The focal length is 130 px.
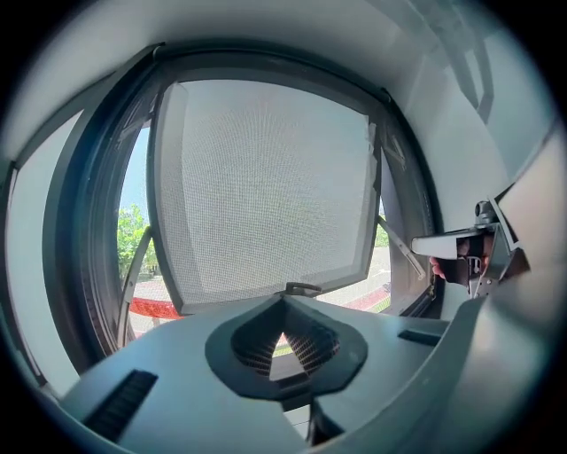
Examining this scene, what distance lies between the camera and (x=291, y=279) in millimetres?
478

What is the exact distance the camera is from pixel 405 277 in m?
0.423

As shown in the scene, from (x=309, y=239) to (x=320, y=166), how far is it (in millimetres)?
260

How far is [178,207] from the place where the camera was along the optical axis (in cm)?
32.1

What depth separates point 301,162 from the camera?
40.7 centimetres

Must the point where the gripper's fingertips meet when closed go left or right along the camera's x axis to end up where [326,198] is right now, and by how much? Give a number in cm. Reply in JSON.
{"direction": "right", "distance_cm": 14.3}

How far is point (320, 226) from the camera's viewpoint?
473 millimetres

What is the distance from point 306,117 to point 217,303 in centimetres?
71.4

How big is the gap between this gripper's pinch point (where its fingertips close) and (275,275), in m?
0.367

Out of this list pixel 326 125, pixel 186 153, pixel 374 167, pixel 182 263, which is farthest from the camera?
pixel 374 167

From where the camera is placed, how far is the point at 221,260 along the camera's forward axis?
0.389 m

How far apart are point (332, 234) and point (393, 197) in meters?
0.317

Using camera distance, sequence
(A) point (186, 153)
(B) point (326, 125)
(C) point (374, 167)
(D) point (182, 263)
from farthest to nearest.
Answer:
1. (C) point (374, 167)
2. (B) point (326, 125)
3. (D) point (182, 263)
4. (A) point (186, 153)

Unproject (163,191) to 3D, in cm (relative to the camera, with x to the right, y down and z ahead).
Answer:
(-34.0, -10.0, 29.6)

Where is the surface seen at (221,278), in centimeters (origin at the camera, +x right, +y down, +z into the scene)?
(-20.3, 17.2, 39.9)

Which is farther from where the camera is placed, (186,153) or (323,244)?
(323,244)

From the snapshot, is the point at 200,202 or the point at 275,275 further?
the point at 275,275

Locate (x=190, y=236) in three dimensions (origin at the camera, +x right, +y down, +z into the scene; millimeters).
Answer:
(-273, 29, 346)

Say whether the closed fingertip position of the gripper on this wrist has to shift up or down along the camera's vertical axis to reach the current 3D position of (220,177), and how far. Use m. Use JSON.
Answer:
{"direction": "up", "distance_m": 0.191}

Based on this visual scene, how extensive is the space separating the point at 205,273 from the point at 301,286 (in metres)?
0.328

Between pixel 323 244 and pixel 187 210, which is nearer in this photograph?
pixel 187 210

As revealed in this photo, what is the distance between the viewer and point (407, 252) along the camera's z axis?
0.384 meters

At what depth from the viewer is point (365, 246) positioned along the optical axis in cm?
55.5

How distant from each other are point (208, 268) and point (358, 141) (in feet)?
2.394

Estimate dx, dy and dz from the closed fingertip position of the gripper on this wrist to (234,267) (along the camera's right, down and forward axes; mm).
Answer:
(-167, 78, 295)

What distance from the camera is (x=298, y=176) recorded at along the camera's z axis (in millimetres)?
413
